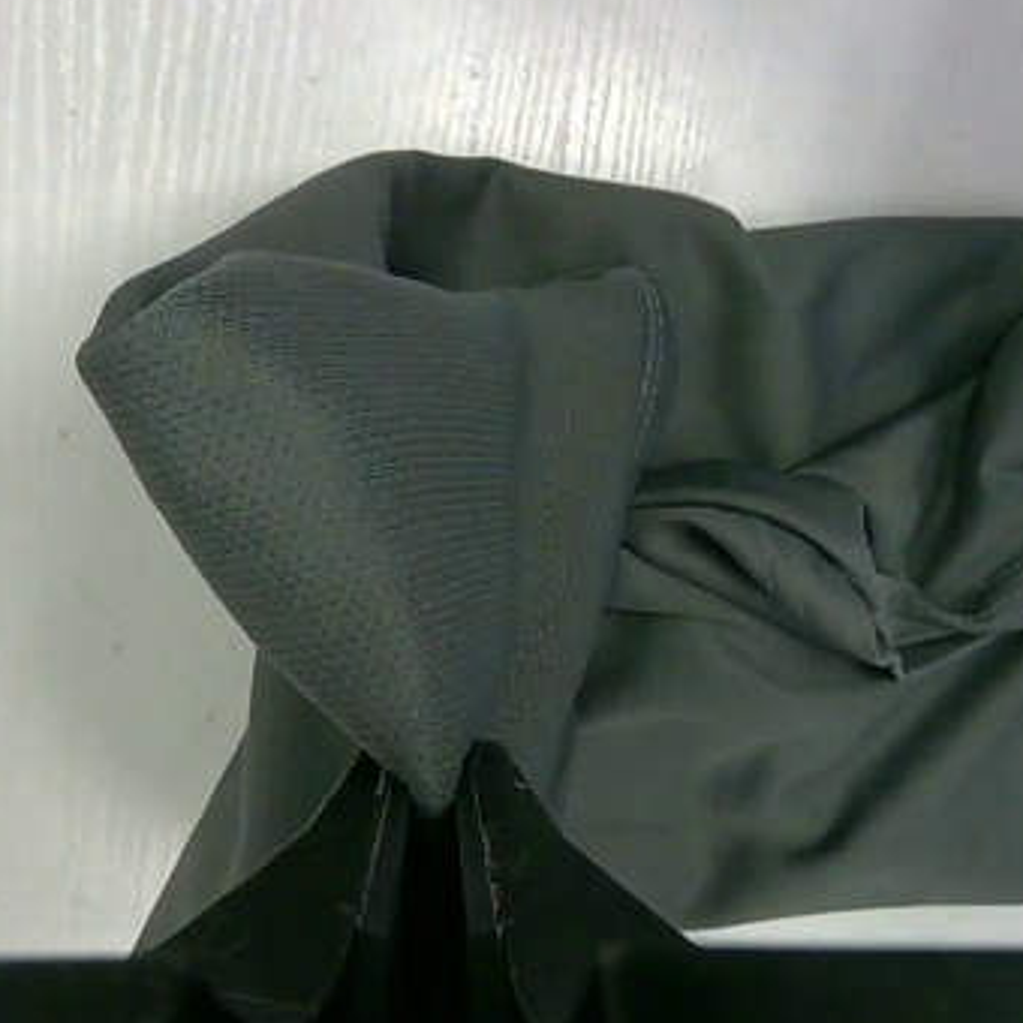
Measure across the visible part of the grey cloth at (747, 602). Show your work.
Actual size ≈ 17.1 cm
Edge pixels: (737, 227), (756, 915)
Size in pixels = √((756 - 737)² + (915 - 227)²) = 688 px
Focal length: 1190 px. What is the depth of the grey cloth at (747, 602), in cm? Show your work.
Depth = focal length · actual size / size in pixels = 1190 · 17.1 / 688 = 29.6 cm
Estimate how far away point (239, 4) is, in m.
0.237
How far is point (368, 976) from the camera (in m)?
0.087
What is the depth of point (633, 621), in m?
0.278
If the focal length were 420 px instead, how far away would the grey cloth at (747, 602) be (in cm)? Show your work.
Depth = focal length · actual size / size in pixels = 420 · 17.1 / 688 = 10.4 cm
